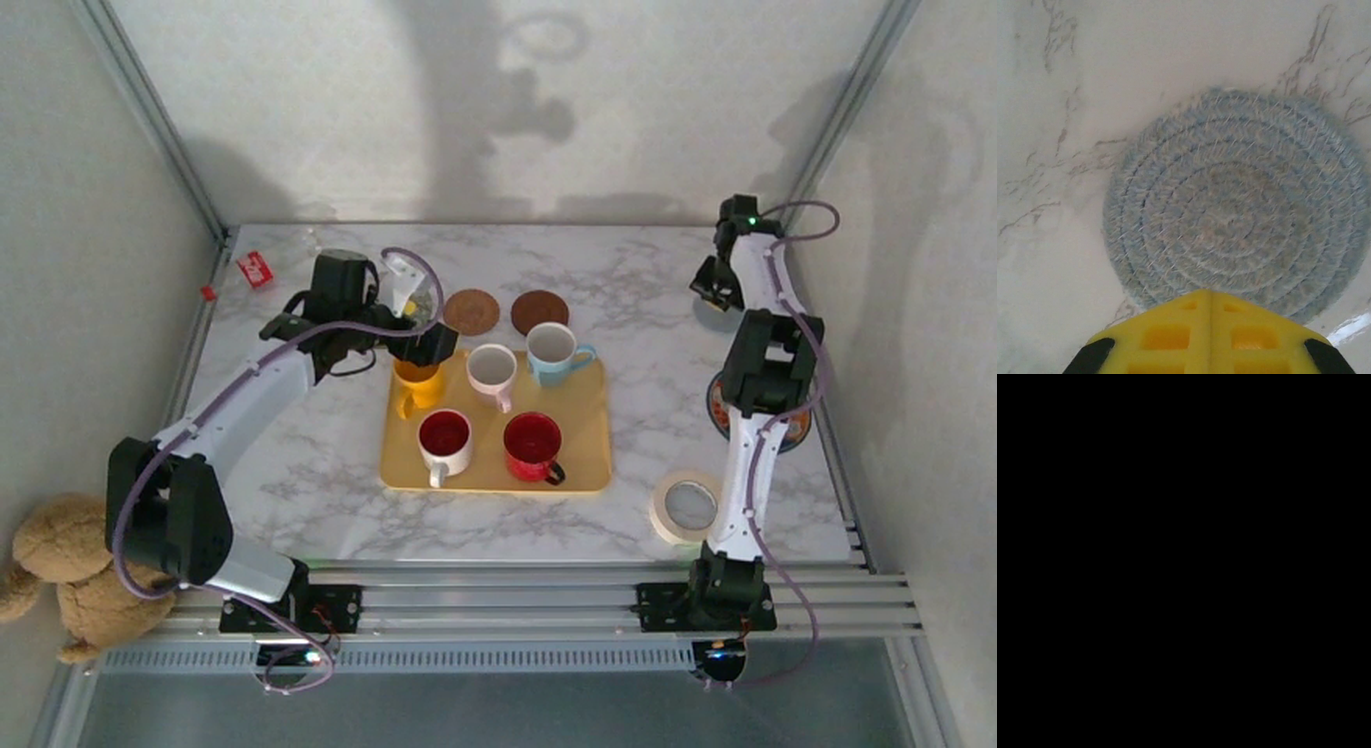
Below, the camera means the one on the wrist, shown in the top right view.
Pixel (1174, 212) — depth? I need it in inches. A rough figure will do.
about 5 in
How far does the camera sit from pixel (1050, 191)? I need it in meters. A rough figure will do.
about 0.13 m
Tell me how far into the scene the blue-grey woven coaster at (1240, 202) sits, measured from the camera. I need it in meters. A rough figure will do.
about 0.12 m
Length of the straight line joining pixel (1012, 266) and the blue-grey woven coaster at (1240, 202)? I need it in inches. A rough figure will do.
about 4 in
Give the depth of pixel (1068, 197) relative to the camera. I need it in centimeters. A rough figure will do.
about 13 cm
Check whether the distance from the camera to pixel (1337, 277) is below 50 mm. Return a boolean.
false
